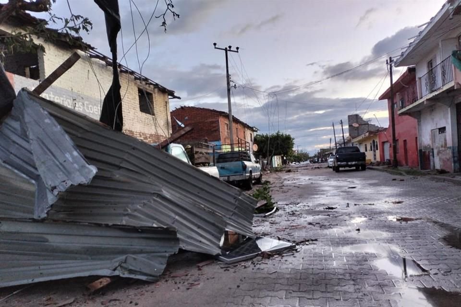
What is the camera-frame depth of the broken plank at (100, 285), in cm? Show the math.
Edges: (88, 289), (111, 278)
Actual size across the line of sight ≈ 26.9 cm
Size in pixels = sqrt((111 - 88)^2 + (289 - 278)^2) = 25 px
Focal length ≈ 330 px
Depth = focal length * actual size / size in pixels = 330 * 26.9 / 25 = 355.1 cm
